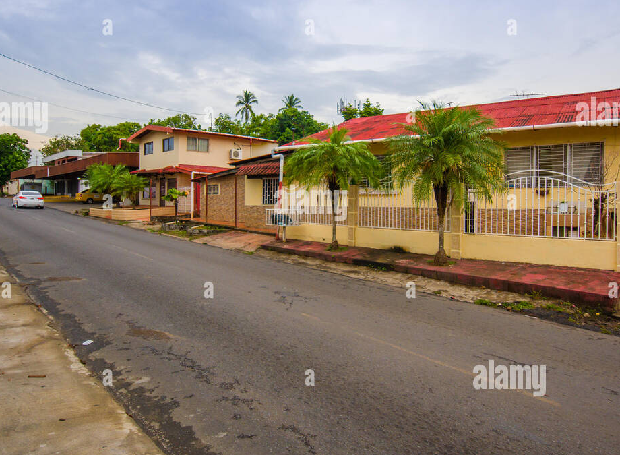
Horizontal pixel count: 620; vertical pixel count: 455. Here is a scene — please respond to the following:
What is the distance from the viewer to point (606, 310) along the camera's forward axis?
743 centimetres

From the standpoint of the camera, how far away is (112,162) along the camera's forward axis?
3633 cm

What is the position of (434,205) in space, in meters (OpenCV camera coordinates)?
(3.41, -0.59, 12.50)

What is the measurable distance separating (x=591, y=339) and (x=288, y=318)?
4147 mm

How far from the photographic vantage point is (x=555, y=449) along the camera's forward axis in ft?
10.8

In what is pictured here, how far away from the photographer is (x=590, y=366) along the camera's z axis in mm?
5026

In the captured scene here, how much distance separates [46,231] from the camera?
18330mm

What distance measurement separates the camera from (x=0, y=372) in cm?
457

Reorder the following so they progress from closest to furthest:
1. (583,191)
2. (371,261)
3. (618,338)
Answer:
(618,338)
(583,191)
(371,261)

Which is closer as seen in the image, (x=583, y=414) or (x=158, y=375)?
(x=583, y=414)

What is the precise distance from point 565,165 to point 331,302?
7963 mm

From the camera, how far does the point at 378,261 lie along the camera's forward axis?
11922 millimetres

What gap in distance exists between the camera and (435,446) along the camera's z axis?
130 inches

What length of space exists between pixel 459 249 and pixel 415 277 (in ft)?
5.57

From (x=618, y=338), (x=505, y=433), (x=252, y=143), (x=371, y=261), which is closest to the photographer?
(x=505, y=433)

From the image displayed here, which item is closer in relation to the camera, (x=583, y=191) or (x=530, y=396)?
(x=530, y=396)

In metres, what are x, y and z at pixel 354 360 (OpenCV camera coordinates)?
(0.50, 1.47, 5.00)

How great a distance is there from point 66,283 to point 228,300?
365cm

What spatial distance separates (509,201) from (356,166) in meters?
4.11

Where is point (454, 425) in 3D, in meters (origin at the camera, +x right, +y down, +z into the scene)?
(1.16, 1.58, 3.62)

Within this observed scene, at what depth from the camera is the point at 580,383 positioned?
177 inches

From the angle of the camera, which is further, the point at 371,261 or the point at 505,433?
the point at 371,261

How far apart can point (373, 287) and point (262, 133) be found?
4316 cm
